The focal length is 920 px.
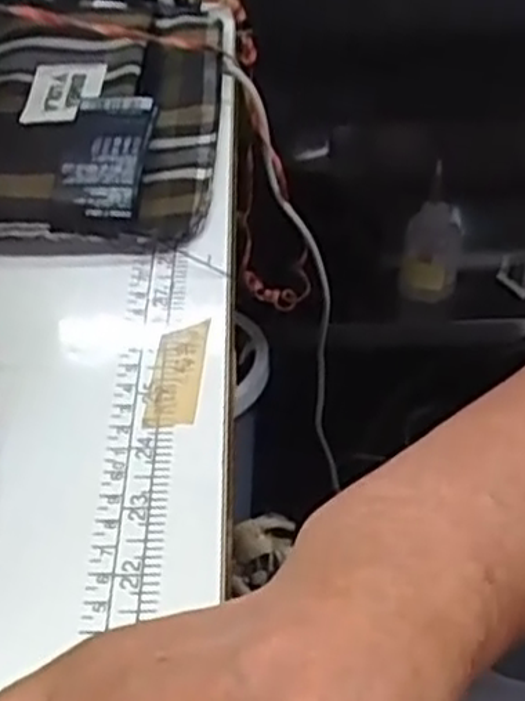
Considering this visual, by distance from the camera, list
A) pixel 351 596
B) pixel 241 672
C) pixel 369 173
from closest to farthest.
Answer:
pixel 241 672 → pixel 351 596 → pixel 369 173

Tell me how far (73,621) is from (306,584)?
0.079 meters

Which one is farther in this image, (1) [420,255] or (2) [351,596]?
(1) [420,255]

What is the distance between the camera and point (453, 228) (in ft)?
3.396

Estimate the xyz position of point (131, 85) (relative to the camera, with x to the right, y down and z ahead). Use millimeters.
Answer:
(-61, -124, 443)

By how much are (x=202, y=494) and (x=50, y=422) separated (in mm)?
63

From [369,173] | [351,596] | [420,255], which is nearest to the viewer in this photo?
[351,596]

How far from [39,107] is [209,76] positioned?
3.35 inches

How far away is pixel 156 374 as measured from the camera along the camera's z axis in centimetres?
34.5

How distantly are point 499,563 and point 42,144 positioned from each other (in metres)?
0.285

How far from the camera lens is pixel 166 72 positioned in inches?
19.08

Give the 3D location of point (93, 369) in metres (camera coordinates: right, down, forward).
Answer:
(-0.064, 0.007, 0.349)

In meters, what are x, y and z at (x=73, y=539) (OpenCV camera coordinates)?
(-0.061, 0.061, 0.294)

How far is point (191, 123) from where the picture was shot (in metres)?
0.454

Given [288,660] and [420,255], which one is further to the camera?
[420,255]

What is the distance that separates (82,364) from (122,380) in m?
0.019

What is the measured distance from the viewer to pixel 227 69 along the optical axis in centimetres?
48.8

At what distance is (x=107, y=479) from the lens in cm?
31.2

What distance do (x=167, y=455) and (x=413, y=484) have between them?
0.308ft

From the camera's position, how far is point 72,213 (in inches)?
15.41

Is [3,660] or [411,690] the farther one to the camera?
[3,660]

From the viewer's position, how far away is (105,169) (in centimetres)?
39.7

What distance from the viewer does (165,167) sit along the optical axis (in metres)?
0.426
